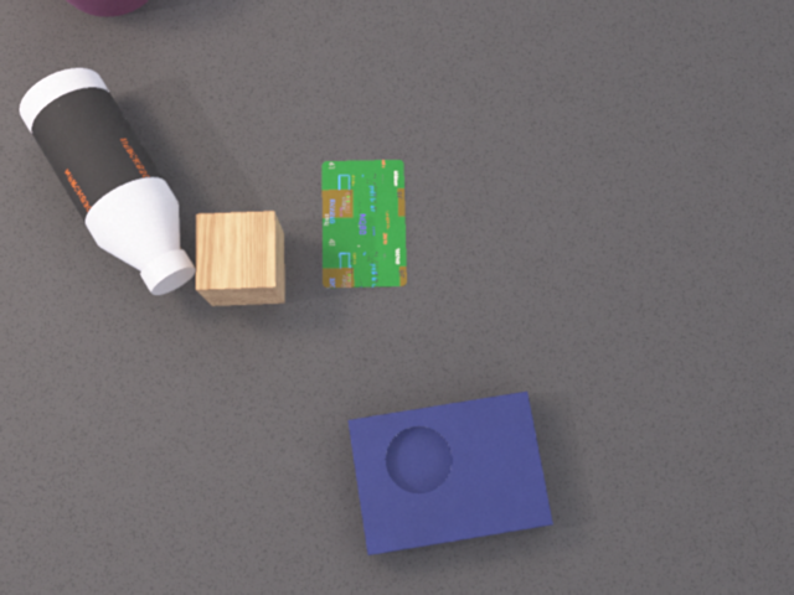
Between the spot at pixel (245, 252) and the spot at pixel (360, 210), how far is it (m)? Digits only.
0.090
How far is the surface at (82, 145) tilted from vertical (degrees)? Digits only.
86
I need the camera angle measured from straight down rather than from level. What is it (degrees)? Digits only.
12
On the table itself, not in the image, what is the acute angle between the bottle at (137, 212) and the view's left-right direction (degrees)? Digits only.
57
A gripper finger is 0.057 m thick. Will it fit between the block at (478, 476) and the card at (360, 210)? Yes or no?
Yes.
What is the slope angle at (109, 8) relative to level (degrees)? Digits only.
78
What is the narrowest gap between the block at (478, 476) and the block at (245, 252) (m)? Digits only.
0.087
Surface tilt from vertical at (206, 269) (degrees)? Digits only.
90
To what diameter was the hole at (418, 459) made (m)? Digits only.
0.040
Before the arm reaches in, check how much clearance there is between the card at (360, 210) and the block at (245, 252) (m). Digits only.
0.024
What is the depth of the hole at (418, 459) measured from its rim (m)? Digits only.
0.006
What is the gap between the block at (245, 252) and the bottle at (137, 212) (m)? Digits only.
0.005
